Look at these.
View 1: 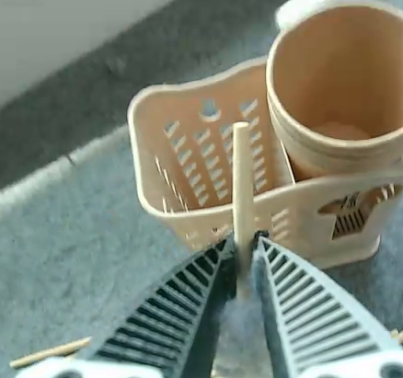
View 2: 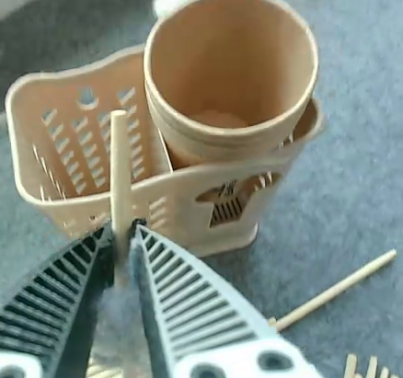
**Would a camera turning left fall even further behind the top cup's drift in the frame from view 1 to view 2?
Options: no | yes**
no

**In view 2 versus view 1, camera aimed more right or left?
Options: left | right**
right

